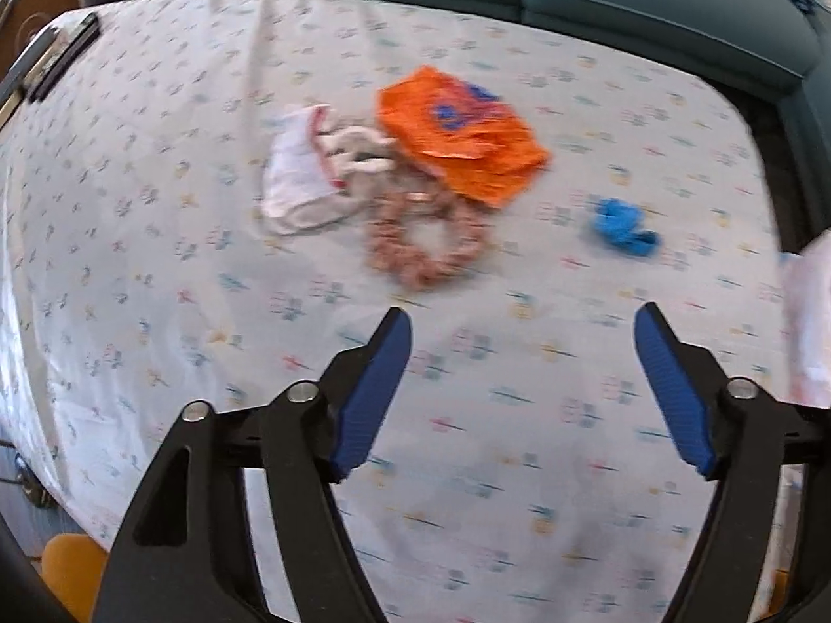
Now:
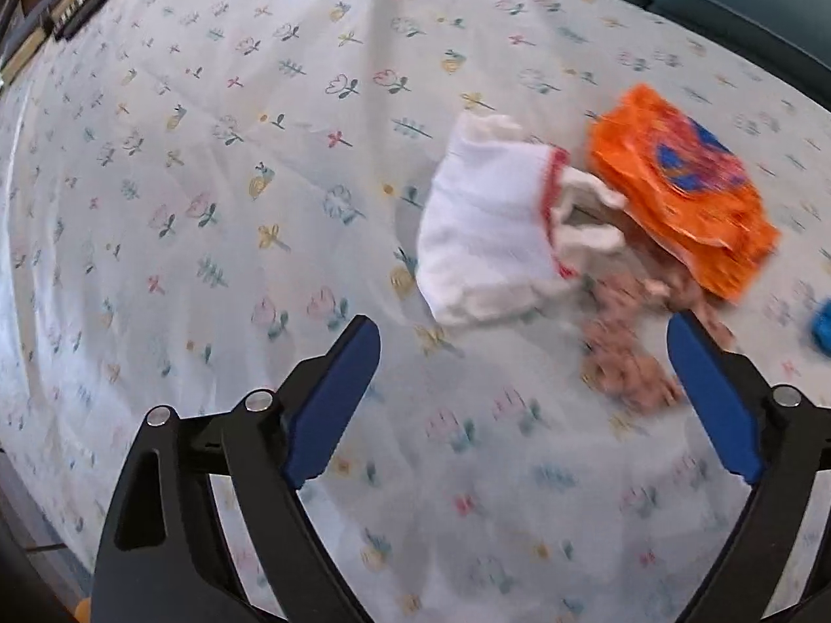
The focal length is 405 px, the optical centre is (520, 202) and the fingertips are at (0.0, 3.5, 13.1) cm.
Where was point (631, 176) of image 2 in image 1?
[399, 125]
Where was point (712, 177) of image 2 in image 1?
[477, 118]
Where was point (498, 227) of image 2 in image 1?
[299, 163]
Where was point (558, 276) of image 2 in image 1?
[337, 190]
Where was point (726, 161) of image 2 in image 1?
[492, 105]
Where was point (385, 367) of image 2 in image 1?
[245, 267]
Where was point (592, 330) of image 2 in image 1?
[369, 229]
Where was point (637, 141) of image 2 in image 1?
[415, 103]
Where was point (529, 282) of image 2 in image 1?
[325, 198]
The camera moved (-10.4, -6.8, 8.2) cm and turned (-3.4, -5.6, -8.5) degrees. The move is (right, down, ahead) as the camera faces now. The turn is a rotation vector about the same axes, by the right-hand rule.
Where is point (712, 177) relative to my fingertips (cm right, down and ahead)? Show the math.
Match in image 1: (477, 118)
Lens distortion: too large to triangulate
Depth ≈ 21.1 cm
Right of the camera ≈ 10.9 cm
Down from the camera ≈ -1.4 cm
Offset = (right, down, depth) − fingertips = (10.9, -1.4, 21.1) − (0.0, 3.5, 13.1) = (10.9, -4.9, 8.0) cm
Between the fingers? no
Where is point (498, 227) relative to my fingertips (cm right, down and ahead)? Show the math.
Match in image 1: (299, 163)
Lens distortion: too large to triangulate
Depth ≈ 16.0 cm
Right of the camera = (x − centre x) × depth ÷ focal length = (498 − 520) × 16.0 ÷ 405 = -0.9 cm
Down from the camera = (y − centre y) × depth ÷ focal length = (227 − 202) × 16.0 ÷ 405 = 1.0 cm
Offset = (right, down, depth) − fingertips = (-0.9, 1.0, 16.0) − (0.0, 3.5, 13.1) = (-0.9, -2.5, 2.9) cm
Between the fingers? no
